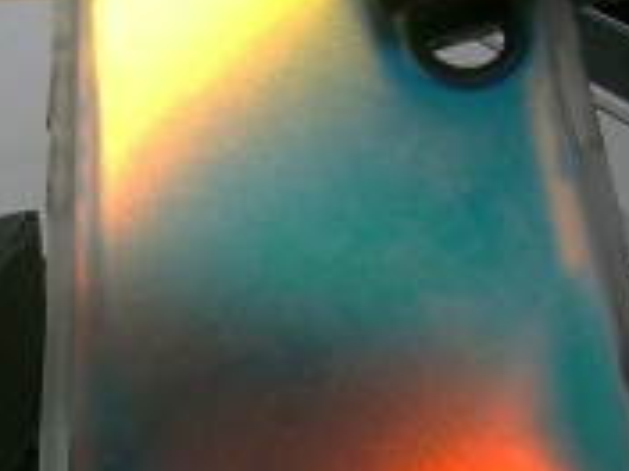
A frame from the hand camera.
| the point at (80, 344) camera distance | 84 millimetres |
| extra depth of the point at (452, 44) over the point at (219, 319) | 24 millimetres |
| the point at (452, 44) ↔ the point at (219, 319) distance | 52 millimetres |
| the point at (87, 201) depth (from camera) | 92 millimetres |
